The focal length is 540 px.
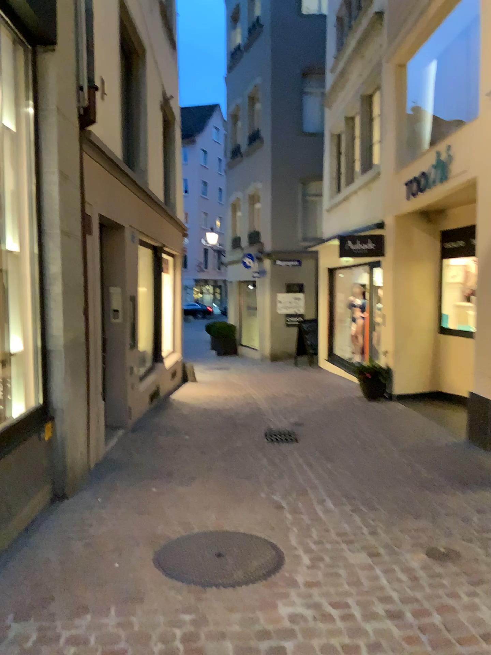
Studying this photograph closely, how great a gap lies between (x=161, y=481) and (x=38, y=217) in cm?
232

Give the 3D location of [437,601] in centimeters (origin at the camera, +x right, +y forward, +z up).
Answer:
(90, 255, -132)

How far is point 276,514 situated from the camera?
149 inches

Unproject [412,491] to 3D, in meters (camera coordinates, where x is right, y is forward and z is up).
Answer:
(1.31, 4.25, -1.34)

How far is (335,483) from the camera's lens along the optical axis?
4.43 metres

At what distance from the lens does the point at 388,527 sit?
3.54 m

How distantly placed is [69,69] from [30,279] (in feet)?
4.86

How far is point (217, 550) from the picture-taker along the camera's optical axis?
3.09 meters

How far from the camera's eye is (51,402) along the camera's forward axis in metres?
3.83

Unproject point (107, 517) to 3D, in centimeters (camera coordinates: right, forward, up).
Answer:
(-93, 370, -134)

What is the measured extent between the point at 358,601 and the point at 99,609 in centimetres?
121

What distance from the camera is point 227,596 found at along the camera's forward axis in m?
2.62

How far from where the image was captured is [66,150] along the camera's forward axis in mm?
3852

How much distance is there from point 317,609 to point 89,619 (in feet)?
3.37

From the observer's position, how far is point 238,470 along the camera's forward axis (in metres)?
4.82

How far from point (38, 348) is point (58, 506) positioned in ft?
3.71

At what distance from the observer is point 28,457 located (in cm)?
342
